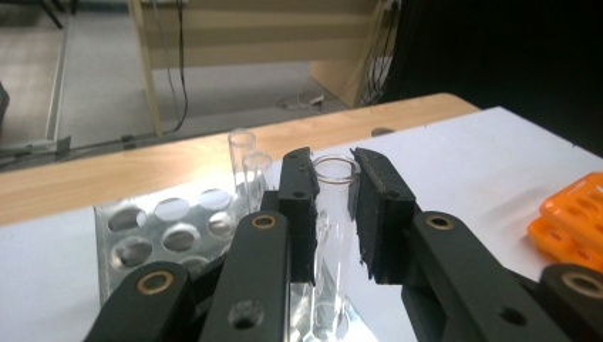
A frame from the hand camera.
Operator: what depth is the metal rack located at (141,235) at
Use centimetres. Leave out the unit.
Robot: 15.7
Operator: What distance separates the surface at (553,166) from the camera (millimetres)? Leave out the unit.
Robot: 407
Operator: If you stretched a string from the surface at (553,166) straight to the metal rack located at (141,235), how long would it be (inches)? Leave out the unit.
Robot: 19.2
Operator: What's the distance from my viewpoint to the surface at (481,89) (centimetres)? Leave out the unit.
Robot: 119.8
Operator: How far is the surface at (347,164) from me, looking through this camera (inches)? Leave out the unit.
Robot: 4.4
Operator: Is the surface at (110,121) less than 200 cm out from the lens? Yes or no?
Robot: yes
